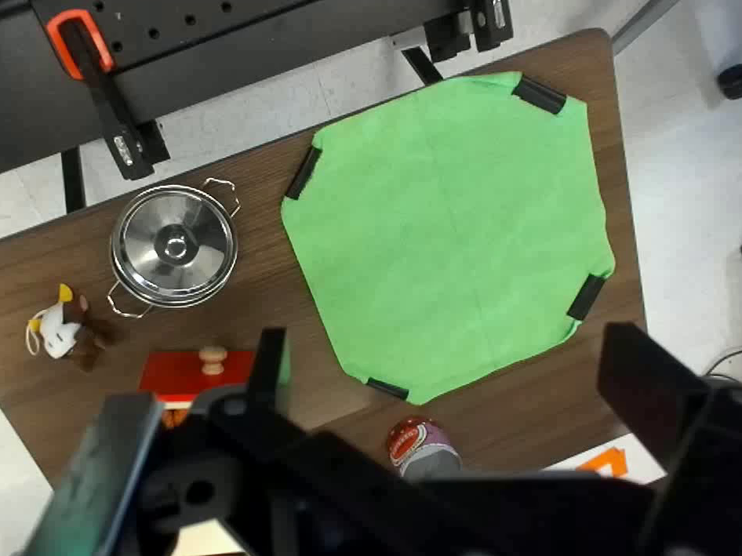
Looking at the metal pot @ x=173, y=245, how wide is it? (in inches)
It measures about 4.0 inches.
